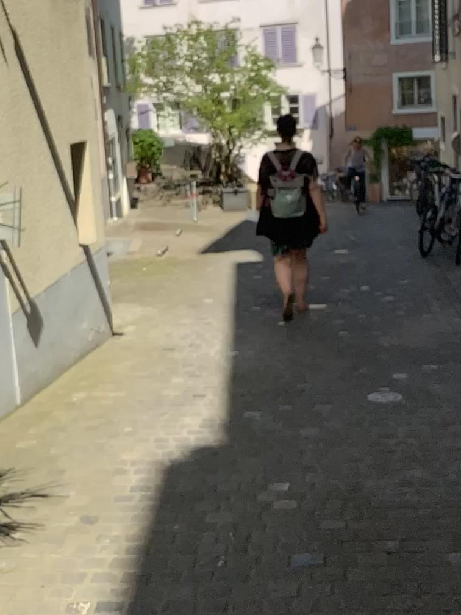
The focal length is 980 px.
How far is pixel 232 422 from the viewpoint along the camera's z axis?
5049 millimetres

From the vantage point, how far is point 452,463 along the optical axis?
4.29 metres

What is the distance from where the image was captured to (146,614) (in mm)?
3112

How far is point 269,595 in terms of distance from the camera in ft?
10.5

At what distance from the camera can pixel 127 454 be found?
463 cm

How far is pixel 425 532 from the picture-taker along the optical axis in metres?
3.61
